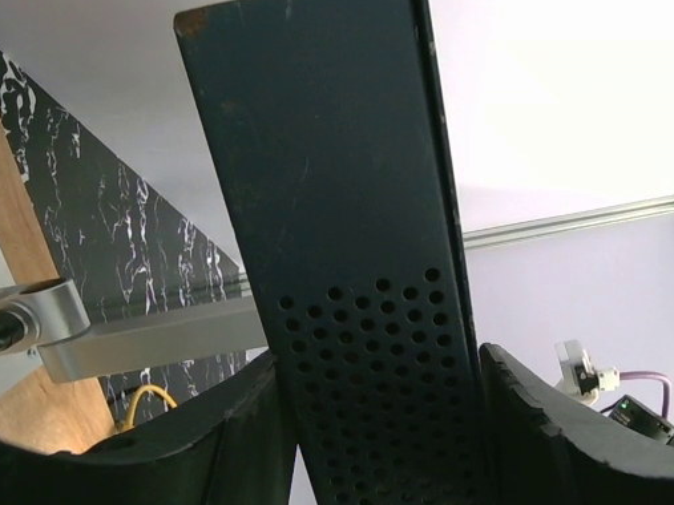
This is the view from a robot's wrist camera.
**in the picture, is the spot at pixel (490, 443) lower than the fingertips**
yes

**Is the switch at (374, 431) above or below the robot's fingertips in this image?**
below

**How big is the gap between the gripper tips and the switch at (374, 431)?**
36 millimetres

